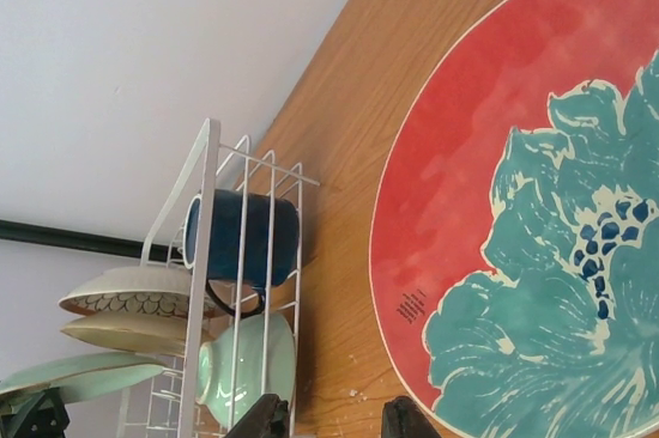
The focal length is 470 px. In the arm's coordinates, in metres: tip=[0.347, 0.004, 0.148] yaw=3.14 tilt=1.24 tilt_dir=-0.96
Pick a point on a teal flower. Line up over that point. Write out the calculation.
Teal flower: at (568, 351)
Where the gripper would land: (652, 423)
Gap right in the image: about -0.033 m
Gap up in the image: about 0.030 m
Image right, in the arm's axes = (cos(yaw), sin(yaw)) = (cos(3.14), sin(3.14)) = (-1.000, 0.002)
Image up, in the arm's axes = (-sin(yaw), cos(yaw)) = (-0.002, -1.000)
Move = gap right * image right + gap up * image up = -0.033 * (-1.000, 0.002) + 0.030 * (-0.002, -1.000) = (0.033, -0.030) m
Target = tip + move = (0.347, 0.004) + (0.033, -0.030) = (0.380, -0.026) m
Distance to move = sqrt(0.033^2 + (-0.030)^2) = 0.045 m
Lined up already (within 0.02 m)? 0.045 >= 0.02, so no
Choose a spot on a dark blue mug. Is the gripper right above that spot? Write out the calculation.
Dark blue mug: at (228, 202)
Where the gripper would land: (652, 423)
Gap right in the image: about -0.272 m
Gap up in the image: about 0.195 m
Image right, in the arm's axes = (cos(yaw), sin(yaw)) = (cos(3.14), sin(3.14)) = (-1.000, 0.002)
Image up, in the arm's axes = (-sin(yaw), cos(yaw)) = (-0.002, -1.000)
Move = gap right * image right + gap up * image up = -0.272 * (-1.000, 0.002) + 0.195 * (-0.002, -1.000) = (0.272, -0.196) m
Target = tip + move = (0.347, 0.004) + (0.272, -0.196) = (0.619, -0.192) m
Distance to move = sqrt(0.272^2 + (-0.196)^2) = 0.335 m
Lined up (within 0.02 m)? 0.335 >= 0.02, so no
